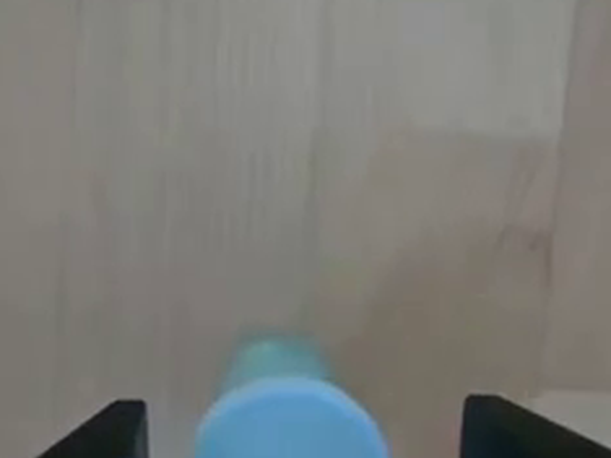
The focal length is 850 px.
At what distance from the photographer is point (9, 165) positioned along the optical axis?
157mm

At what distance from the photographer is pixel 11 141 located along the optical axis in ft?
0.52

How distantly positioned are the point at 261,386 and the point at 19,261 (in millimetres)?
77

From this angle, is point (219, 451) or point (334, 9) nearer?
point (219, 451)

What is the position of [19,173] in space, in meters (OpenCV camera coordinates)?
(-0.055, -0.011, 0.158)

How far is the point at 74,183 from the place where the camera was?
0.16m

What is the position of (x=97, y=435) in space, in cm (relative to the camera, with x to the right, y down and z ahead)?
(-2.3, 2.3, 9.0)

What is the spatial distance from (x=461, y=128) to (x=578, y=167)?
24 millimetres

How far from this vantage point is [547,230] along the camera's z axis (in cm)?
16.5

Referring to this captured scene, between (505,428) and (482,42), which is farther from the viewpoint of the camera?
(482,42)

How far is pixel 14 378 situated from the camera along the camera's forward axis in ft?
0.52

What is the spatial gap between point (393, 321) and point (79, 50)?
7.9 cm

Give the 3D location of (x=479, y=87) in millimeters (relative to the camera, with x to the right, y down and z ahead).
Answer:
(32, -26, 164)

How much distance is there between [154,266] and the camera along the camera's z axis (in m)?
0.16

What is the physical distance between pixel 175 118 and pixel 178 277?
0.099ft

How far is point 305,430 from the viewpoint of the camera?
0.10 metres

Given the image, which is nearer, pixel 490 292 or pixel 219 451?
pixel 219 451

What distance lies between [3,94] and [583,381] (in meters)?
0.12

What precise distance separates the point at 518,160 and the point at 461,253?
0.068 ft

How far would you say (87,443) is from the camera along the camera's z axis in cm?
8.7

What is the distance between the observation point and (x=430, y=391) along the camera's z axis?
164mm
